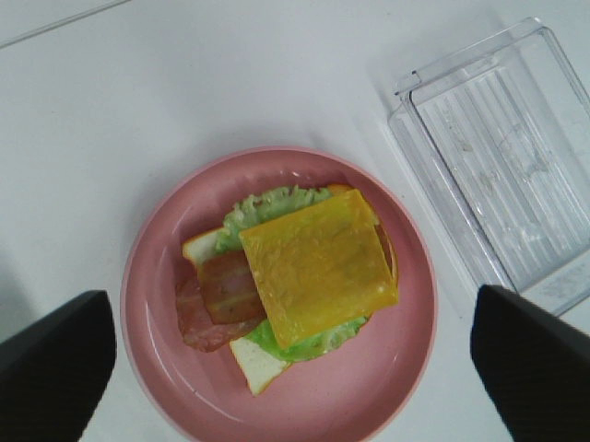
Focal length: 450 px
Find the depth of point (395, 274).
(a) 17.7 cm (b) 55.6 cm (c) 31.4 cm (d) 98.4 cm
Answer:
c
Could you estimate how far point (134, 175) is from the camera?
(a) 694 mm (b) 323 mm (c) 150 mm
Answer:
b
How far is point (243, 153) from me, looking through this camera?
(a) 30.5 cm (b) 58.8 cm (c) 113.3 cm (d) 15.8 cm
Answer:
a
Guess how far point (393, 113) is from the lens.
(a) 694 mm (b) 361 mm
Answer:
b
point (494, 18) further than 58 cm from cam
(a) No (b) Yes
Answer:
a
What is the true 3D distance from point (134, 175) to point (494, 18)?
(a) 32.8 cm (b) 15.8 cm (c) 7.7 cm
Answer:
a
